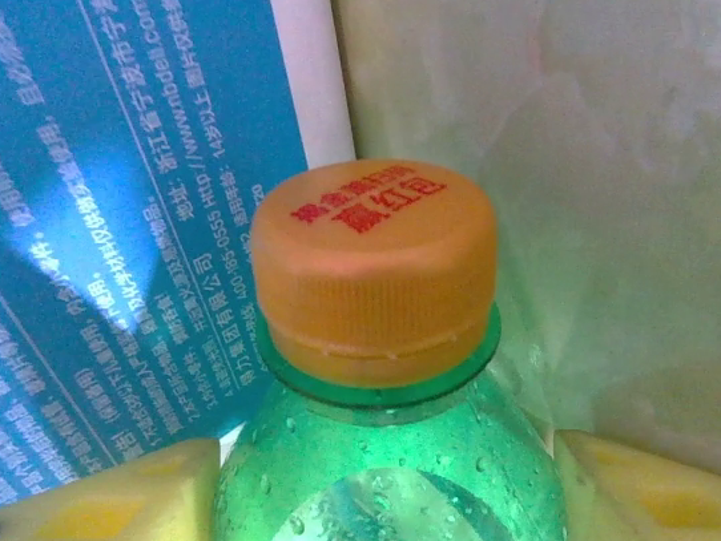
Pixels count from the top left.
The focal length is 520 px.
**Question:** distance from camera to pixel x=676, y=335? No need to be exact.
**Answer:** Around 7 cm

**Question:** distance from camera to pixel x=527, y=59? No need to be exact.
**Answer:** Around 7 cm

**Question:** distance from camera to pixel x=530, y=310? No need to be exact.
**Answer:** Around 9 cm

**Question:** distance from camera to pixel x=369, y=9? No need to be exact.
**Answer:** Around 9 cm

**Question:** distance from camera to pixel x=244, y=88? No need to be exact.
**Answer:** Around 8 cm

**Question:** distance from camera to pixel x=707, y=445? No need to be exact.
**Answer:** Around 7 cm

